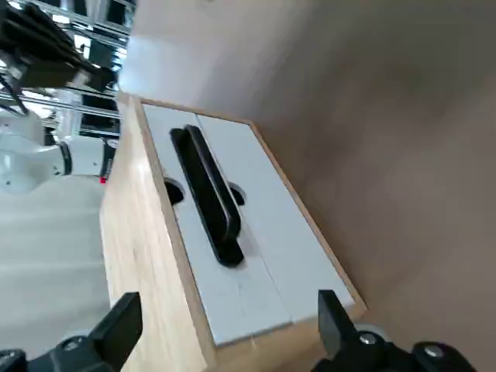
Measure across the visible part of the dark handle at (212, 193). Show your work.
Real span ~ 3.9 cm
Opposite edges: (195, 201), (228, 188)
Span in pixels = sqrt((228 - 195)**2 + (201 - 188)**2) = 35 px
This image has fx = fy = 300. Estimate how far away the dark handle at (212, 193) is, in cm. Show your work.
Distance = focal length * real span / span in pixels = 300 * 3.9 / 35 = 33.4 cm
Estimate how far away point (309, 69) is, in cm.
42.5
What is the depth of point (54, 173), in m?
0.762
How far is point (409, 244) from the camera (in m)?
0.303
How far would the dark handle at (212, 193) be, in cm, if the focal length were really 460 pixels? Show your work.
Distance = focal length * real span / span in pixels = 460 * 3.9 / 35 = 51.3 cm
